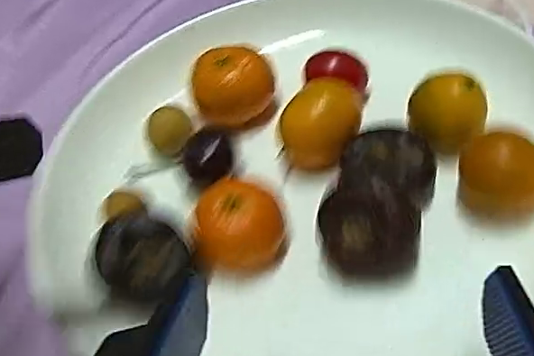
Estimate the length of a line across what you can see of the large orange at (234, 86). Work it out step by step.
Physical span ≈ 4.2 cm
Opposite edges: (190, 86), (274, 86)
Span in pixels = 274 − 190 = 84 px
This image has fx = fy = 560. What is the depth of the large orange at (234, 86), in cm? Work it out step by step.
Distance = focal length × physical span ÷ span in pixels = 560 × 4.2 ÷ 84 = 28.0 cm
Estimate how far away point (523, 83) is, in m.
0.264
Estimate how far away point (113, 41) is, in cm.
36.2
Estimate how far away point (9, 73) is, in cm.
35.2
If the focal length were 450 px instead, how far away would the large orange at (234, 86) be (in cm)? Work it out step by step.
Distance = focal length × physical span ÷ span in pixels = 450 × 4.2 ÷ 84 = 22.5 cm
